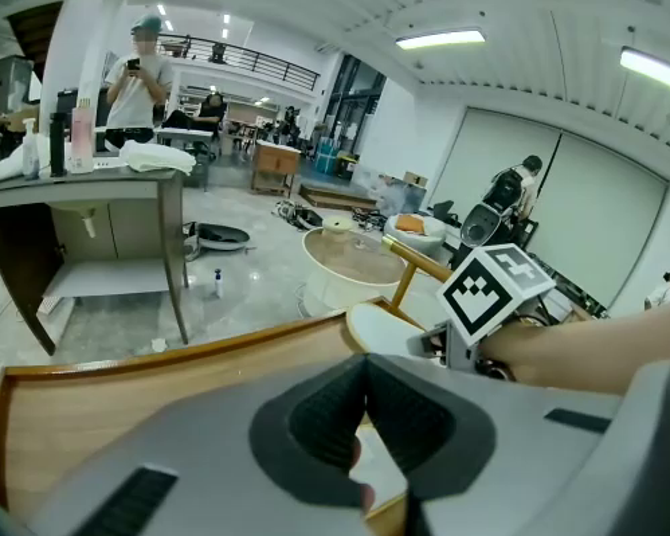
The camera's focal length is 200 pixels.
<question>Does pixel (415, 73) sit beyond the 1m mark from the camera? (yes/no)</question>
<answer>Yes.</answer>
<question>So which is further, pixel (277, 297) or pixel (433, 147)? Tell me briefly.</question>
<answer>Probably pixel (433, 147).</answer>
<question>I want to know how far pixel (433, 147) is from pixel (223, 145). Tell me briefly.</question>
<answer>I'd say 4.15m.</answer>
